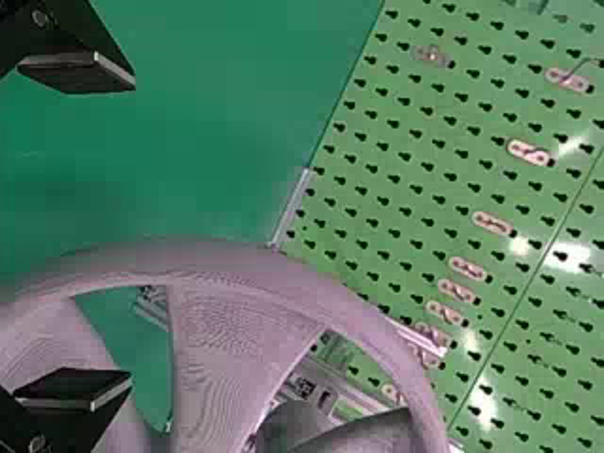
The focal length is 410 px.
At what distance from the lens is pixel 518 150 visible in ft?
2.476

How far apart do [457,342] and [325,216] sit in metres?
0.369

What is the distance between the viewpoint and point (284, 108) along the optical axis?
0.644 m

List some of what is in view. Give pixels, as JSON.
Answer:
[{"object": "wheel", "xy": [216, 348]}]

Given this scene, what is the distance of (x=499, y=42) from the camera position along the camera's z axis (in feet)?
2.497

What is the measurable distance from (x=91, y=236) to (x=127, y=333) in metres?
0.169

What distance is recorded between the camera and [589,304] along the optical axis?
72.7 centimetres

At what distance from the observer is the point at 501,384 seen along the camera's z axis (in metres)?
0.773

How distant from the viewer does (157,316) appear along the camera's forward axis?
49.8cm

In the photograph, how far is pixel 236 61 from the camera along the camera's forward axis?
0.481m

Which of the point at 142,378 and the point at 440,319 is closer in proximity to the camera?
the point at 142,378

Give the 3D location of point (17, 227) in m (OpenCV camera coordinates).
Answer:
(-0.228, 0.001, 0.338)

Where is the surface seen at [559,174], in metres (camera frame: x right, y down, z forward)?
(0.485, -0.098, 0.737)

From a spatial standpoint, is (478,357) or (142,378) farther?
(478,357)

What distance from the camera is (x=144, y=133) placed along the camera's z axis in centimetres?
40.7

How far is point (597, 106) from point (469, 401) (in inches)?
24.08

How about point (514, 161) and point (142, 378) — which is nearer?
point (142, 378)

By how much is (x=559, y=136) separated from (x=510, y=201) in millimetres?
152
